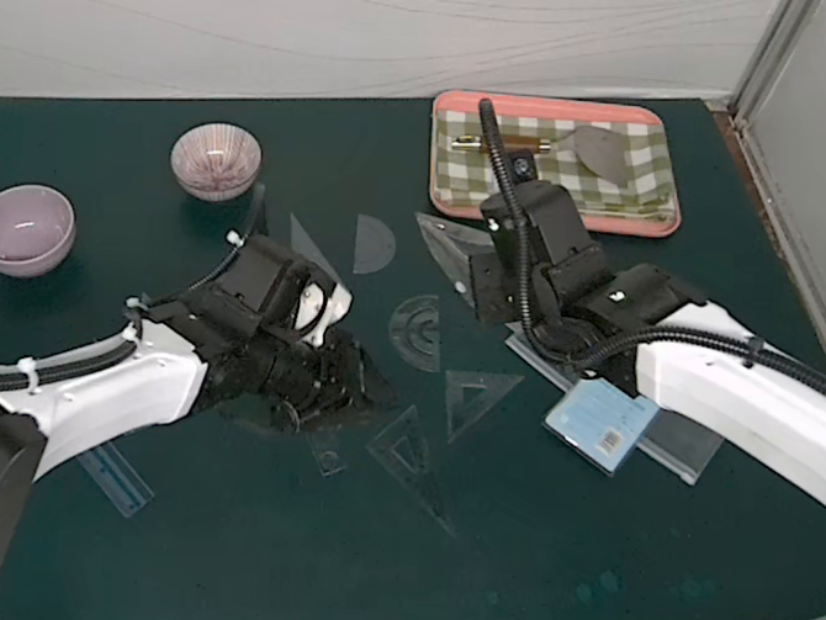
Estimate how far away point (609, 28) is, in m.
1.198
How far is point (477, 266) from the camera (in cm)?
77.6
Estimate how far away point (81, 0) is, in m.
1.118
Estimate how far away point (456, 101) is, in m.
1.247
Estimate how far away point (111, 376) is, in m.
0.574
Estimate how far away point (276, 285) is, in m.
0.721
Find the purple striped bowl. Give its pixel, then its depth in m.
(216, 162), 1.155 m
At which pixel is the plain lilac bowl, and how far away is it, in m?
(21, 229), 1.073 m
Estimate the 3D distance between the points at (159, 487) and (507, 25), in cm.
72.9
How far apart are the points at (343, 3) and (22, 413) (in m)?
0.768
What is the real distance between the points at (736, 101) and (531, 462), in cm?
65.5
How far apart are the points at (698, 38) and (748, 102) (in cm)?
13.1
